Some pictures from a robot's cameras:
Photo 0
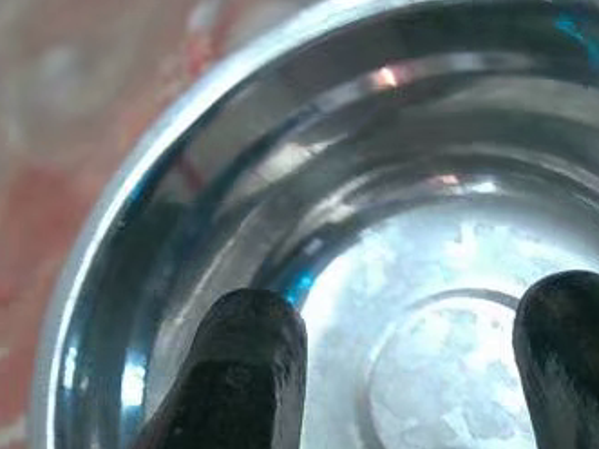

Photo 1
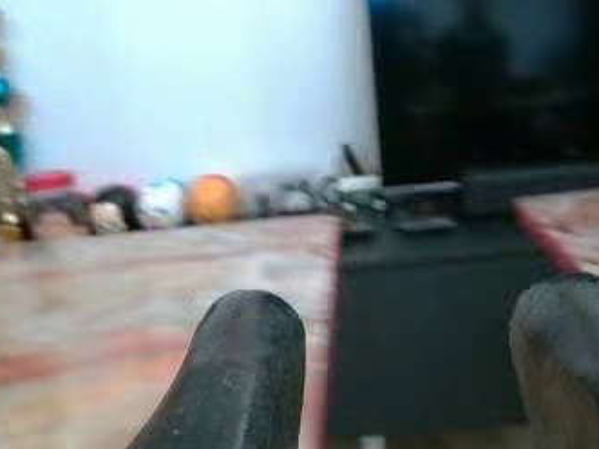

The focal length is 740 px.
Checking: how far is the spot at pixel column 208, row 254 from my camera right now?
0.789 m

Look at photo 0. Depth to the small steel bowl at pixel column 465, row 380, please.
0.155 m

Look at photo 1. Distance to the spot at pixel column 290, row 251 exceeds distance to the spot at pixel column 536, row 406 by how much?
0.674 m

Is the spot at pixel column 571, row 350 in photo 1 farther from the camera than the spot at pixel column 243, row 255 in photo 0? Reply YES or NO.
NO

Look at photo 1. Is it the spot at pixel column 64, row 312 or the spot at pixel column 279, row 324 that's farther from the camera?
the spot at pixel column 64, row 312

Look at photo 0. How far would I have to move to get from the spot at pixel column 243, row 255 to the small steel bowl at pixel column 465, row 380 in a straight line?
0.060 m

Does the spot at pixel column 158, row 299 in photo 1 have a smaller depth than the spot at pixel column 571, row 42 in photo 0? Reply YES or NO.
NO

